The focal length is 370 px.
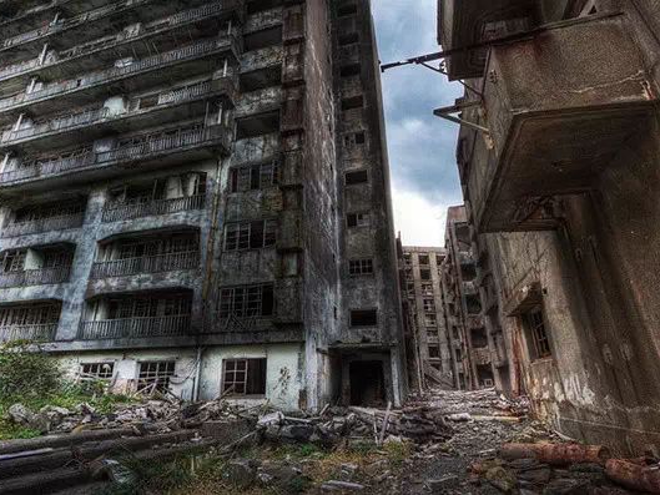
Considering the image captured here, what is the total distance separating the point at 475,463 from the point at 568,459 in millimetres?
1558

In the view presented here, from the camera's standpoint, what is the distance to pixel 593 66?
4787 mm

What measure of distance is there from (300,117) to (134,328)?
44.0 ft

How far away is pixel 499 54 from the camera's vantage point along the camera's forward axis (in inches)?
199

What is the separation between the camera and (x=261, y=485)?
6.44 meters

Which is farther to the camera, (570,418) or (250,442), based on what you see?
(250,442)

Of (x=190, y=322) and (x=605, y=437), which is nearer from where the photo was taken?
(x=605, y=437)

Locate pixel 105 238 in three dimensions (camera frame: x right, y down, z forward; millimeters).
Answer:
(-12244, -479, 19497)

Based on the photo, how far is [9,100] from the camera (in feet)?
82.1

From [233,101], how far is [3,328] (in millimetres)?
18025

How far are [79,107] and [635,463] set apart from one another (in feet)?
104

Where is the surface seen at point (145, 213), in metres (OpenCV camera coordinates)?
(-9.99, -1.82, 19.42)

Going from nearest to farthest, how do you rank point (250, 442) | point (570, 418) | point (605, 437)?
point (605, 437)
point (570, 418)
point (250, 442)

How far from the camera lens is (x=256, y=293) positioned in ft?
53.9

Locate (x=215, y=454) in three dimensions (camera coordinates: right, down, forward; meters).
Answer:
(-2.76, 4.96, 8.69)

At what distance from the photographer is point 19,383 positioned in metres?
13.9

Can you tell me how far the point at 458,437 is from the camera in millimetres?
10589

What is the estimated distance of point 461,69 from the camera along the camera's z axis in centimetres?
1015

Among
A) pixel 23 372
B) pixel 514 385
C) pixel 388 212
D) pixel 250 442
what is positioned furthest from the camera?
pixel 388 212

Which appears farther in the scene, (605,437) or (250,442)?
(250,442)

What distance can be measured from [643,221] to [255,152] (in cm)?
1730

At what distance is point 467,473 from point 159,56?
83.9 feet

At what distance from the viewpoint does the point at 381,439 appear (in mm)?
10350
